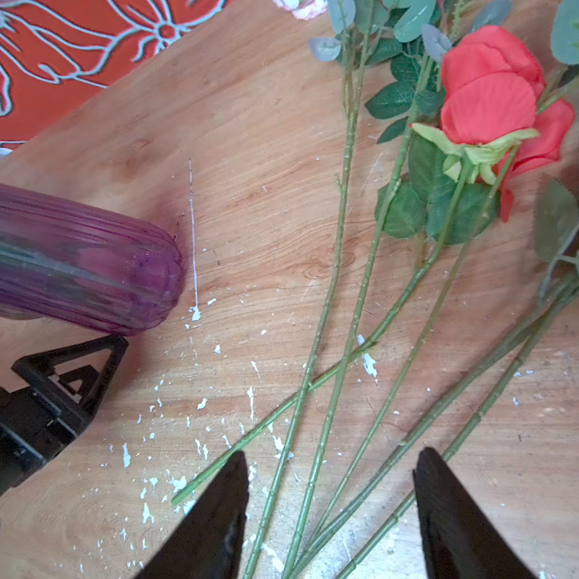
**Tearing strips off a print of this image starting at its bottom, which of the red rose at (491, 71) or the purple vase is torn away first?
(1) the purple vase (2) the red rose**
(1) the purple vase

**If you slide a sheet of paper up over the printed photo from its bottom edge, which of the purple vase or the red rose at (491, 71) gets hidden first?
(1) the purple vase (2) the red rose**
(1) the purple vase

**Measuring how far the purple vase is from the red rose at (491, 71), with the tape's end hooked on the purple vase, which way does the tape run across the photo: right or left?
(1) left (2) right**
(2) right

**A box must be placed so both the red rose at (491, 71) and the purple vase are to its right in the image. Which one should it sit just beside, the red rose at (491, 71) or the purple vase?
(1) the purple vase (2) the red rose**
(1) the purple vase

